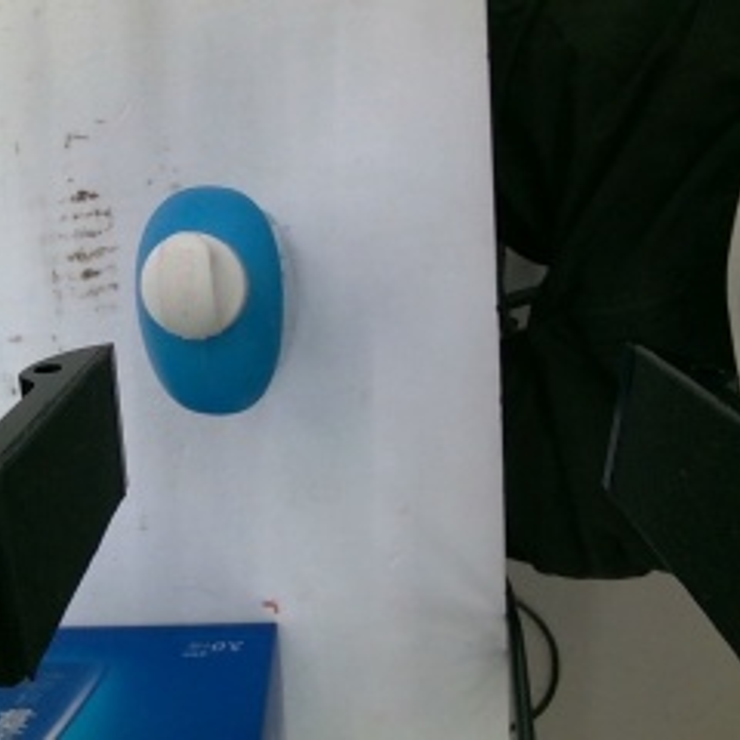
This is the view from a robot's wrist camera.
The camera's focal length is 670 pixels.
The overall length of the bottle at pixel (214, 319) works out to 0.083 meters.
Measured from the camera, the bottle at pixel (214, 319) is 0.210 meters away.
